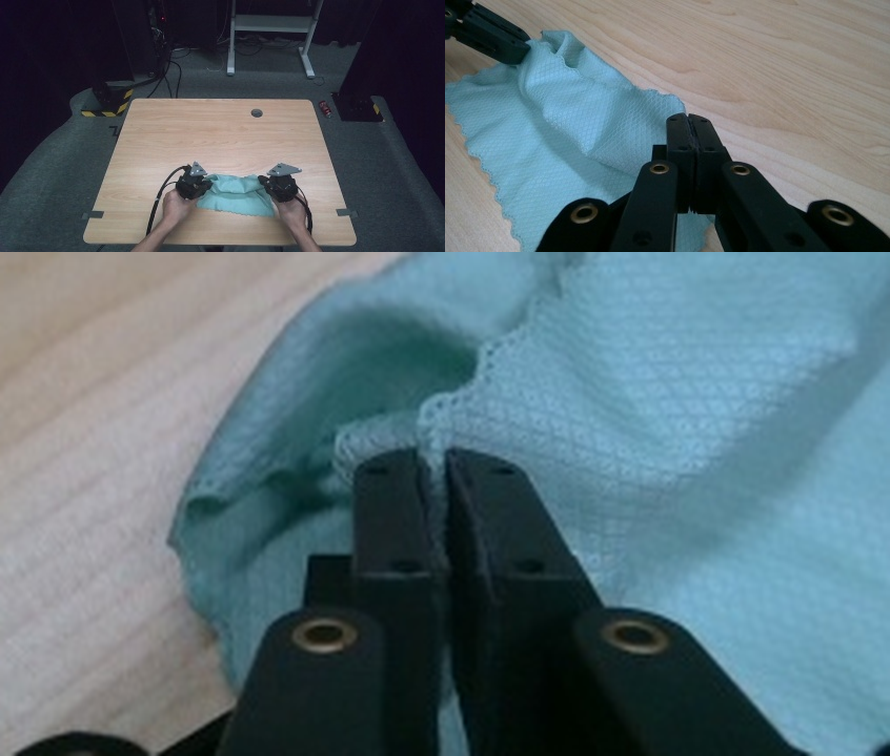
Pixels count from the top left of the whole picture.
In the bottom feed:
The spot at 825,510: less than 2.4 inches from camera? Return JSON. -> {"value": false}
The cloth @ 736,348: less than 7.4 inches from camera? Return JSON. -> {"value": true}
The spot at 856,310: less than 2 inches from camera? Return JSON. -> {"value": false}
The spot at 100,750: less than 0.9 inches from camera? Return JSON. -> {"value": false}
